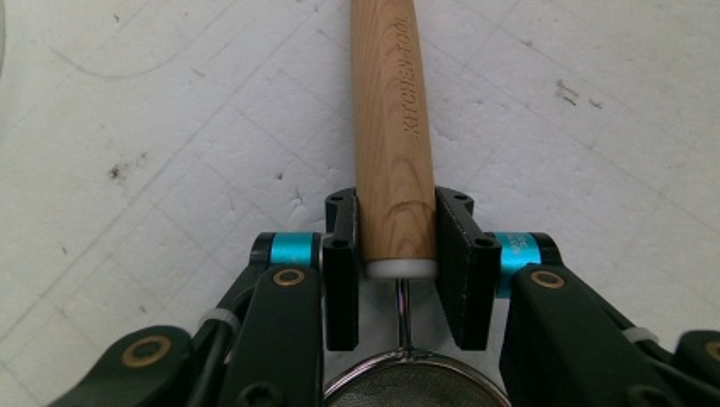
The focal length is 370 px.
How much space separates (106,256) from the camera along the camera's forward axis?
0.11 m

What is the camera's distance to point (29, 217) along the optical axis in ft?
0.37

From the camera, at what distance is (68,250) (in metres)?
0.11

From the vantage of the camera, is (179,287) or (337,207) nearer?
(337,207)

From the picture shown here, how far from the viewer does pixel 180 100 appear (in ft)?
0.40

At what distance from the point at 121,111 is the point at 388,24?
9.2cm

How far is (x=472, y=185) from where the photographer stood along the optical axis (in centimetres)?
11.3

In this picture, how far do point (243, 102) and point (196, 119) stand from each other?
16 millimetres

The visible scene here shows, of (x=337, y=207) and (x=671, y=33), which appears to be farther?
(x=671, y=33)

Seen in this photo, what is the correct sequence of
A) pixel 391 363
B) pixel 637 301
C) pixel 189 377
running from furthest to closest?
pixel 637 301, pixel 391 363, pixel 189 377

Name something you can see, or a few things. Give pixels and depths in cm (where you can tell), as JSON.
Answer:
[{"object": "handle", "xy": [391, 102], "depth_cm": 8.9}, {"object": "wire mesh bowl", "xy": [416, 385]}]

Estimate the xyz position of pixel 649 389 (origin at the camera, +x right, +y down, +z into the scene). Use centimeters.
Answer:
(3.5, 2.2, 4.4)

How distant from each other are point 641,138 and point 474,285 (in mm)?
88

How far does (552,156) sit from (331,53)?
0.08 metres

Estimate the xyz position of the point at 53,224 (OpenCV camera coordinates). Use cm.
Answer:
(-9.5, 0.7, 11.3)

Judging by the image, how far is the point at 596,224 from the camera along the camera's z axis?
11.0 cm

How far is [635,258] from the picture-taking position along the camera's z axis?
10.7 centimetres

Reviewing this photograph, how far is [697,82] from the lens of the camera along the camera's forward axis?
119mm
